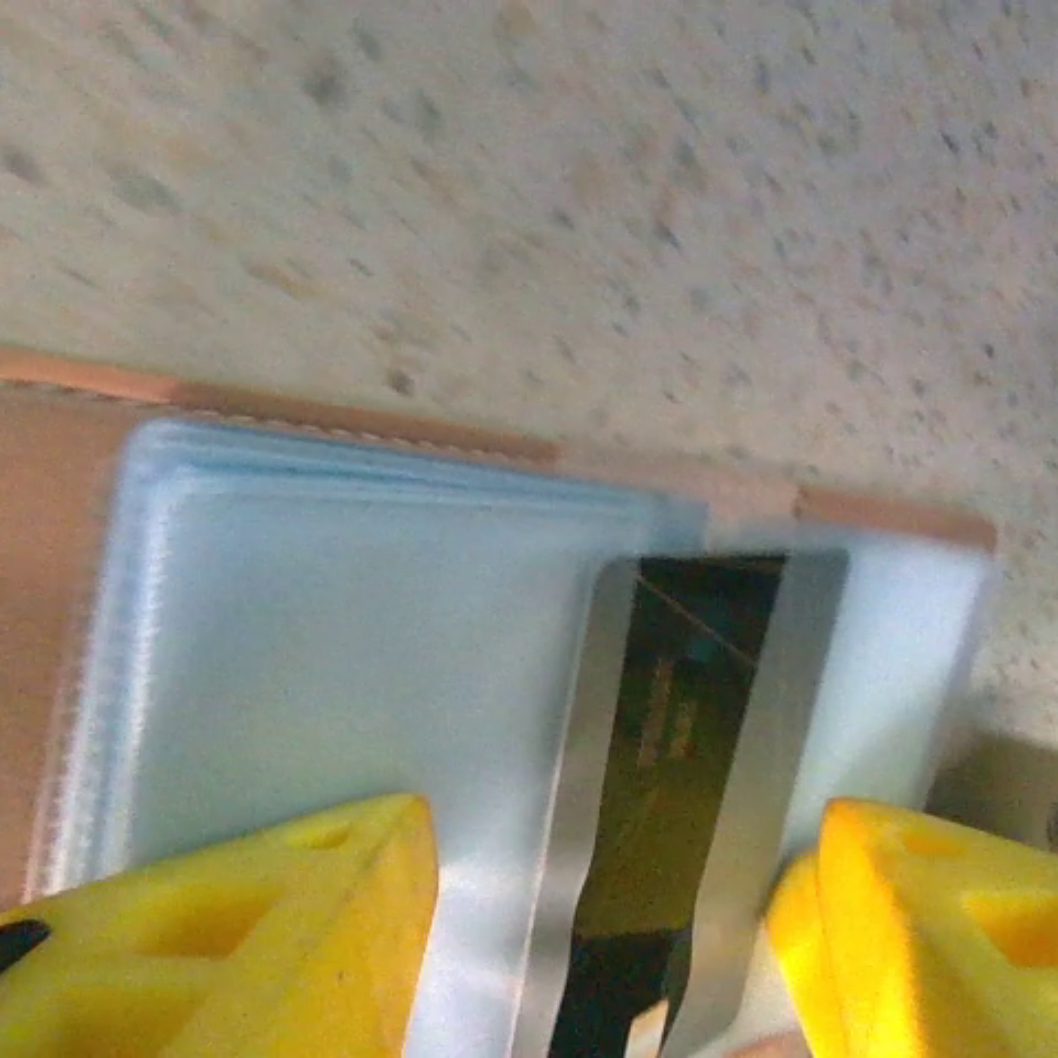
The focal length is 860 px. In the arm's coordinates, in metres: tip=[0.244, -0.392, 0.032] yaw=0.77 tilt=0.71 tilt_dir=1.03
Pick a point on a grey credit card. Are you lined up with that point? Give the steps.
Grey credit card: at (704, 660)
Where the gripper would land if lowered vertically: (542, 781)
Offset right in the image ~ 0.027 m
Offset up in the image ~ 0.007 m
Image right, in the arm's axes = (cos(yaw), sin(yaw)) = (cos(0.77), sin(0.77)) = (0.718, 0.696)
Image up, in the arm's axes = (-sin(yaw), cos(yaw)) = (-0.696, 0.718)
Move = offset right * image right + offset up * image up = 0.027 * (0.718, 0.696) + 0.007 * (-0.696, 0.718) = (0.015, 0.024) m
Goal = tip + move = (0.244, -0.392) + (0.015, 0.024) = (0.259, -0.368) m
Distance to move = sqrt(0.015**2 + 0.024**2) = 0.028 m
Lined up (within 0.02 m)? 0.028 >= 0.02, so no
